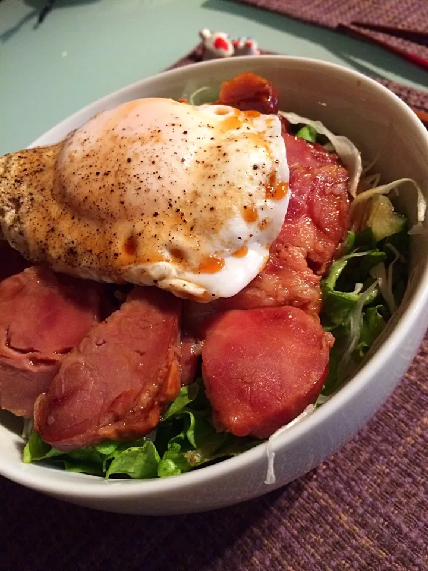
Question: Identify the one closer to the camera: the shredded cabbage at (339,147) or the green lettuce leaf at (136,462). Tell me briefly.
Answer: The green lettuce leaf sits closer.

